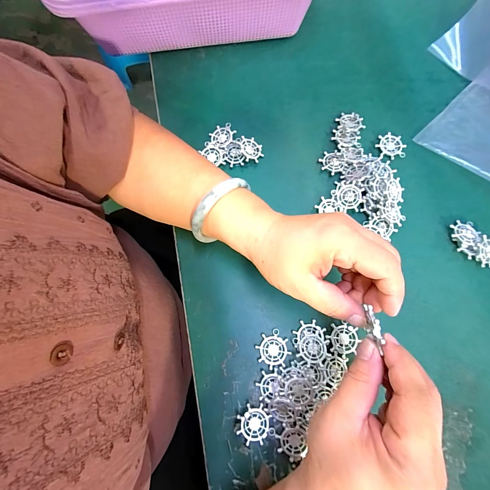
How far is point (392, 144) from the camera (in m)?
0.305
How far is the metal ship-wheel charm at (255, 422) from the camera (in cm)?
23.7
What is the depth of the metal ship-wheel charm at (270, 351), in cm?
25.4
